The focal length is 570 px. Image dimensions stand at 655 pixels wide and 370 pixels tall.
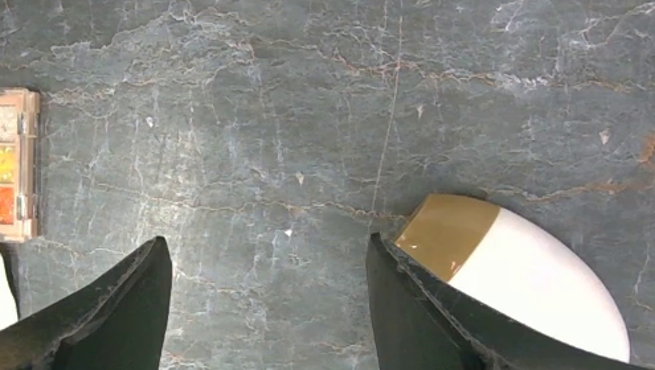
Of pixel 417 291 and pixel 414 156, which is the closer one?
pixel 417 291

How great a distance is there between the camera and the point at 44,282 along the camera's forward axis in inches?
10.21

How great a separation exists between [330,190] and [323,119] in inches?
1.21

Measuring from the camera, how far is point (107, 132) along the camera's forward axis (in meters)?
0.255

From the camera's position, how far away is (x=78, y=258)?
258mm

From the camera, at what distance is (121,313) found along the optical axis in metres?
0.096

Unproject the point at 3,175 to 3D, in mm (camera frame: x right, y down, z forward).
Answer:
(-152, -5, 255)

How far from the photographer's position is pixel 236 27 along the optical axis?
249 mm

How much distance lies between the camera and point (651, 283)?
0.779ft

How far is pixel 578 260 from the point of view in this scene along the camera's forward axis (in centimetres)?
22.4

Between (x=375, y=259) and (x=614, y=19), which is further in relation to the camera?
(x=614, y=19)

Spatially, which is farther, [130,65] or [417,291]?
[130,65]

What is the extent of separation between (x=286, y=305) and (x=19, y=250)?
13.2cm

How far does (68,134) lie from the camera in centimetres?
25.6

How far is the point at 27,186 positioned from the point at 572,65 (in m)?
0.243

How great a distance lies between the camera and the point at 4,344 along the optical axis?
0.076m

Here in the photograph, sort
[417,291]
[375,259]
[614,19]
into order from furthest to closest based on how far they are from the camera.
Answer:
[614,19] → [375,259] → [417,291]

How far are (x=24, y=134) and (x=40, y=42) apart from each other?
0.143 feet

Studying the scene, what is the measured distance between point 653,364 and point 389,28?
17.1cm

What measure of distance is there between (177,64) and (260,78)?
1.51 inches

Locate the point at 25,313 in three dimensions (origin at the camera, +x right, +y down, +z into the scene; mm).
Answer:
(-145, 62, 260)

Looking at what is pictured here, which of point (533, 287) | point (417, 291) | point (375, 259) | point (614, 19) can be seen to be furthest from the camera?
point (614, 19)

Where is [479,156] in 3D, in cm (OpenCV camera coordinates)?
(6.2, -1.2, 24.2)
